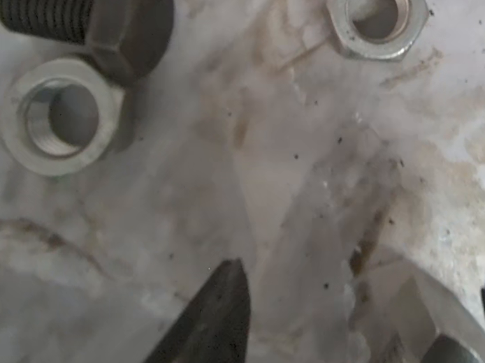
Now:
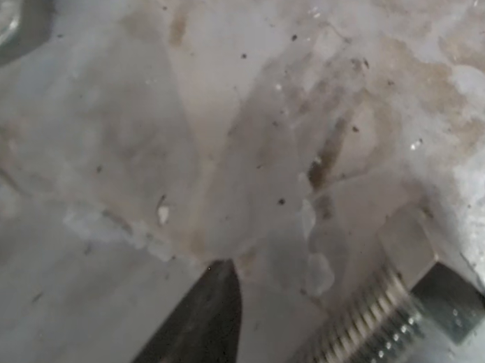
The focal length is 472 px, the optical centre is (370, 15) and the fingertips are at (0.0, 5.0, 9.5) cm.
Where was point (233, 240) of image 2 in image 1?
[284, 320]
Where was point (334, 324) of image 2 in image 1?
out of view
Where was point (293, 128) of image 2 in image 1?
[337, 220]
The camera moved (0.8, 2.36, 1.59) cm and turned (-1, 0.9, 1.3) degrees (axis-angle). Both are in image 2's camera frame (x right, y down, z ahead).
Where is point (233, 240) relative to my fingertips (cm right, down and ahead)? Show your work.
Same point in image 1: (284, 320)
Lens distortion: small, but non-square pixels can throw off triangulation
Estimated depth ≈ 10.2 cm
Right of the camera ≈ -2.9 cm
Down from the camera ≈ 4.5 cm
From the fingertips = (right, down, depth) − fingertips = (-2.9, 4.5, 10.2) − (0.0, 5.0, 9.5) = (-2.9, -0.5, 0.7) cm
Between the fingers? maybe
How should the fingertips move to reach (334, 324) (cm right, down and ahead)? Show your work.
Same point in image 1: out of view, so can't triangulate
Estimated depth ≈ 9.7 cm
Right of the camera ≈ -0.7 cm
Down from the camera ≈ 5.9 cm
From the fingertips = (right, down, depth) − fingertips = (-0.7, 5.9, 9.7) − (0.0, 5.0, 9.5) = (-0.7, 0.9, 0.2) cm
Between the fingers? yes
